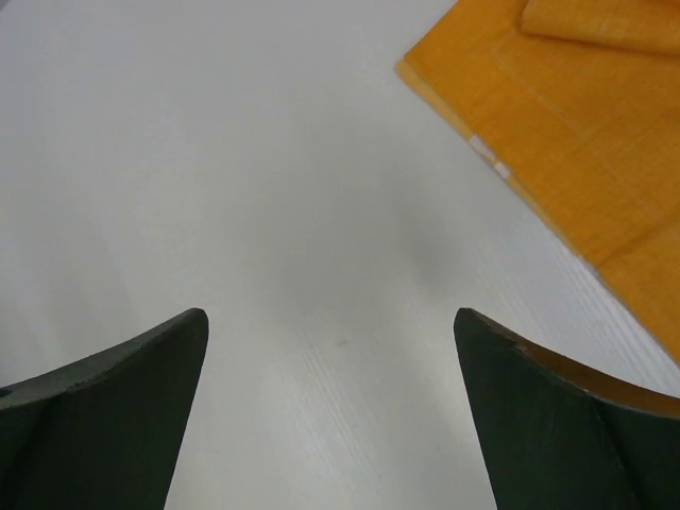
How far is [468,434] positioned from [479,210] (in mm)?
168

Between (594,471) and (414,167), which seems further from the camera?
(414,167)

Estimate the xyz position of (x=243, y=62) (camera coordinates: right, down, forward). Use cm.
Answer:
(-8.6, -17.5, 36.9)

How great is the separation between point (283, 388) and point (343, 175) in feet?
0.63

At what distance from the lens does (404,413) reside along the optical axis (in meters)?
0.33

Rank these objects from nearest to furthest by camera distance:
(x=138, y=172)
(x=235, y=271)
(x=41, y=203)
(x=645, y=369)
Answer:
(x=645, y=369) → (x=235, y=271) → (x=138, y=172) → (x=41, y=203)

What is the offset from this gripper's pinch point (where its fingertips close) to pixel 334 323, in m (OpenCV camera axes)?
(-0.001, 0.034, 0.198)

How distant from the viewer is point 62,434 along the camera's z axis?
7.0cm

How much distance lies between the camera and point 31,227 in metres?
0.48

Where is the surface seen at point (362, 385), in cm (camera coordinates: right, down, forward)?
(1.9, 10.4, 34.2)

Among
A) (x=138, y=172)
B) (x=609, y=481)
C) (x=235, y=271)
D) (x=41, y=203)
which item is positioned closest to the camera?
(x=609, y=481)

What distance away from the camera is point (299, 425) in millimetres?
364

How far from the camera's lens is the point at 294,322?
0.36 meters

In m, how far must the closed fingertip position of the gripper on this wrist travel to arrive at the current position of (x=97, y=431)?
0.08

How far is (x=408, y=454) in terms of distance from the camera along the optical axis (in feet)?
1.08

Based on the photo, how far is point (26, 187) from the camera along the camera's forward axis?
0.48m

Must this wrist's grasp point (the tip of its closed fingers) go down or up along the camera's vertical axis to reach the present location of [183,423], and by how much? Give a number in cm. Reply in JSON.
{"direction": "down", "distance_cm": 3.0}

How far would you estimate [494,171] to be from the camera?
0.982 ft

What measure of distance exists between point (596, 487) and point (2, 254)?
63.3 centimetres

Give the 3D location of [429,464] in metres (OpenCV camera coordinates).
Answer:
(0.071, 0.162, 0.325)

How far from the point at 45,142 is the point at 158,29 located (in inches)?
7.67

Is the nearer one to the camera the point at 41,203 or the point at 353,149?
the point at 353,149

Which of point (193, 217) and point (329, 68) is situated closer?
point (329, 68)

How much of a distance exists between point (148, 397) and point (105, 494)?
0.075 ft

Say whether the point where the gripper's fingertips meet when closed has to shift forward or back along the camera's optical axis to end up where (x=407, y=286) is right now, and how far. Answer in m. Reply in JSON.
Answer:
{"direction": "forward", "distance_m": 0.175}

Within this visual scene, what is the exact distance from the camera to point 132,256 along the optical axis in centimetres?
42.5

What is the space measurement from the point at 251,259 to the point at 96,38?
30.0 cm
